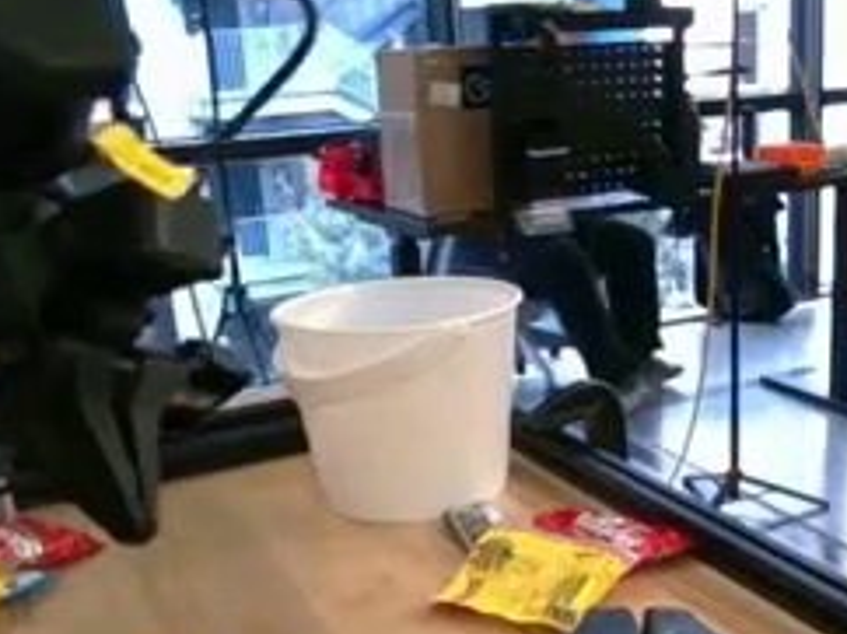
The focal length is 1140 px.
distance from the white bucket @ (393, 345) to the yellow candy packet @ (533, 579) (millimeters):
150
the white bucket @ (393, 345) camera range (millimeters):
598
